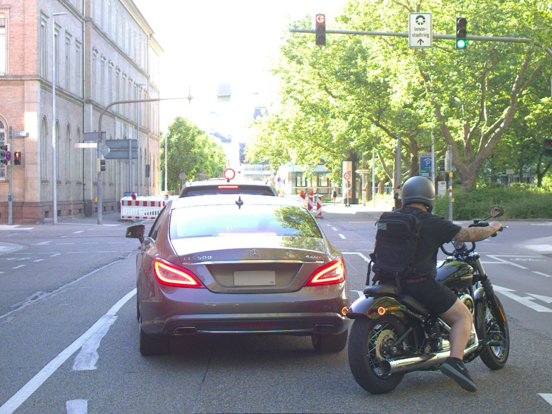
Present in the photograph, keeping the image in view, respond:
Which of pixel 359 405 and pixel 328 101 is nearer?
pixel 359 405

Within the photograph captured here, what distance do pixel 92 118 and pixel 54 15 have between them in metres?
11.1

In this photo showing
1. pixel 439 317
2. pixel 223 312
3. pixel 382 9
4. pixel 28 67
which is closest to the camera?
pixel 439 317

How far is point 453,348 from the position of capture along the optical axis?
8.76 m

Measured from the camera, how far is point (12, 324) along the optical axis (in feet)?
44.5

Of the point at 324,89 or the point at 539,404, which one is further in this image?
the point at 324,89

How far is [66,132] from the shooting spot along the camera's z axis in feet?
160

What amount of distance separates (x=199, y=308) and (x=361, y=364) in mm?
1693

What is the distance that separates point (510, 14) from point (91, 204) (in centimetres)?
2284

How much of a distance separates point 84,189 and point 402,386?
49.9m

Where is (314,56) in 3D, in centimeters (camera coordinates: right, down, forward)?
(238, -935, 7407)

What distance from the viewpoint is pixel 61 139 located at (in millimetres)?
51304

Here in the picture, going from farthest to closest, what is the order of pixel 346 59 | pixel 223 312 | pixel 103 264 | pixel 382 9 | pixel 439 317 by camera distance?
pixel 346 59, pixel 382 9, pixel 103 264, pixel 223 312, pixel 439 317

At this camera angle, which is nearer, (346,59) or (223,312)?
(223,312)

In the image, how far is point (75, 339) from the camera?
12.0m

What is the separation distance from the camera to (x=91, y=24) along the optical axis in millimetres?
59511

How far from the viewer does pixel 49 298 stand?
16.5m

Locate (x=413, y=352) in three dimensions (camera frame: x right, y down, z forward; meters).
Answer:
(1.01, 1.06, 8.70)

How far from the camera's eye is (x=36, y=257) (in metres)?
26.6

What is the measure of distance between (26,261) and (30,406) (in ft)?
57.1

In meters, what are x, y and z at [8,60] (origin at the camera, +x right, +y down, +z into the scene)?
(-12.29, -6.70, 54.21)

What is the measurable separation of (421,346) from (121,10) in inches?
2479

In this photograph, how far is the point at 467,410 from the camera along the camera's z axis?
323 inches
